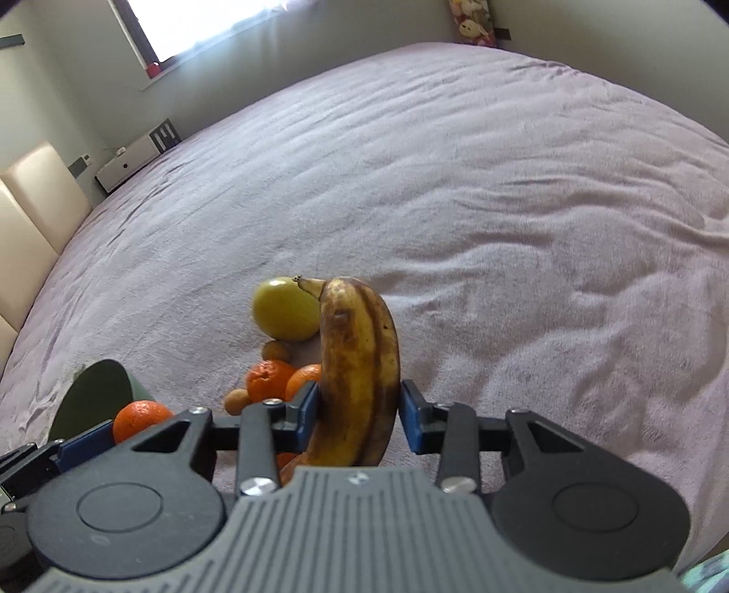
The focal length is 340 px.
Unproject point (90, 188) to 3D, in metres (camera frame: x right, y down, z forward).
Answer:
(-1.595, -0.707, 1.474)

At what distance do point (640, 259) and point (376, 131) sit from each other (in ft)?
1.616

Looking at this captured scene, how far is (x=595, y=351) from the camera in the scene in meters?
0.208

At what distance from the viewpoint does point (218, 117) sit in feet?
5.940

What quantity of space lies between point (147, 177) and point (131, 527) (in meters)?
1.489

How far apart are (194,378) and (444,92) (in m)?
0.725

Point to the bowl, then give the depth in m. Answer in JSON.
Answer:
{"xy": [98, 395], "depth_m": 0.290}

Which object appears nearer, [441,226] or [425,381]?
[425,381]

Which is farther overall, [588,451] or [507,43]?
[507,43]

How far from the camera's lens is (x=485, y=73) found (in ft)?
2.205

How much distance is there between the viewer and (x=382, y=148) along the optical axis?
51.1 centimetres

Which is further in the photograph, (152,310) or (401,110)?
(401,110)

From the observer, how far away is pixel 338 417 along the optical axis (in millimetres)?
124

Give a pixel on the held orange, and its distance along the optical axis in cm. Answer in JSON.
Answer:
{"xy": [141, 418], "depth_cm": 16.9}

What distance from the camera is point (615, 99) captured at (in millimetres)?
441

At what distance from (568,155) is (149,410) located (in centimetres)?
51.5

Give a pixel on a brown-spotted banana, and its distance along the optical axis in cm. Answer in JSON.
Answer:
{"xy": [360, 365], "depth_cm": 12.5}

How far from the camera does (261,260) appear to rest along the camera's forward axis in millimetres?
419

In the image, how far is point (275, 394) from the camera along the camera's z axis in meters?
0.252

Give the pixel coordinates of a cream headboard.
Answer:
[32,219]

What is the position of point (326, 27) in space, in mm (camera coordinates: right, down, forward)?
(-200, -1720, 1577)
